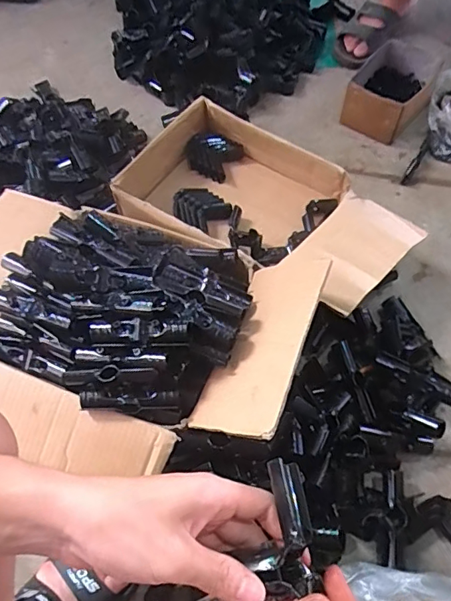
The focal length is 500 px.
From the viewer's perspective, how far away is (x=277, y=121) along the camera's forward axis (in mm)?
1157

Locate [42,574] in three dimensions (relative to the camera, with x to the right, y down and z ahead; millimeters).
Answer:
(-241, 369, 639)

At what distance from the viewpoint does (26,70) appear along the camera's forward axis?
1235 millimetres

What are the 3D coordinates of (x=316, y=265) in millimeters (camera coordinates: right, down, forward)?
(126, -40, 681)

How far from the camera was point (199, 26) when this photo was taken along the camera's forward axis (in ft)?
3.706

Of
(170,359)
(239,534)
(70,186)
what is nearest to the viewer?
(239,534)

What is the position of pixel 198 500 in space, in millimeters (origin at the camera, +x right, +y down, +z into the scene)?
(-15, 122, 290)

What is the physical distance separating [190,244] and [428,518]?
1.752 feet

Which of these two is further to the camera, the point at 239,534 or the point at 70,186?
the point at 70,186

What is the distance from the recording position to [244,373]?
2.081 feet

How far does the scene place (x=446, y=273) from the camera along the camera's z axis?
91.7cm

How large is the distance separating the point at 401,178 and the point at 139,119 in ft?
1.909

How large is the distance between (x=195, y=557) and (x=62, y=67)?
1243 mm

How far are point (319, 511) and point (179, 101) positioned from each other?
90.8 cm

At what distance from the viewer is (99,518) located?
0.269m

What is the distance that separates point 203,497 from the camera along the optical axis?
0.958 feet

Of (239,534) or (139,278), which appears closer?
(239,534)

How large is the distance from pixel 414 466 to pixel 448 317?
0.928 ft

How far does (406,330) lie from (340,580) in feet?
1.841

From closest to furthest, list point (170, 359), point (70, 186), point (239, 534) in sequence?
point (239, 534)
point (170, 359)
point (70, 186)

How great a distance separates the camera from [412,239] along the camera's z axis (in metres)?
0.807

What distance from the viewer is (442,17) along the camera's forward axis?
1.336 m

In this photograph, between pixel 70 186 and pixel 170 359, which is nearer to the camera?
pixel 170 359
